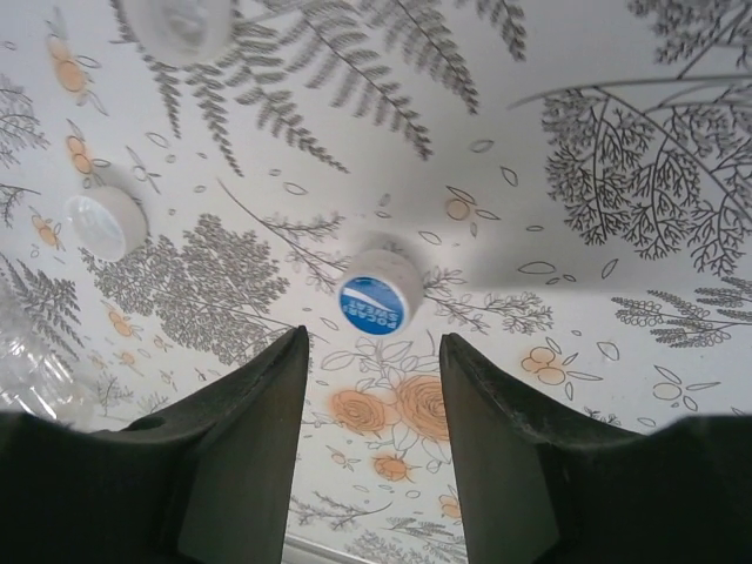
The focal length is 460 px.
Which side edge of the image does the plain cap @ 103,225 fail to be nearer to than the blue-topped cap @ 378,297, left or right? right
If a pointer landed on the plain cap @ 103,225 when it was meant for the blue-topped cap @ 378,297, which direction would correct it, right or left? right
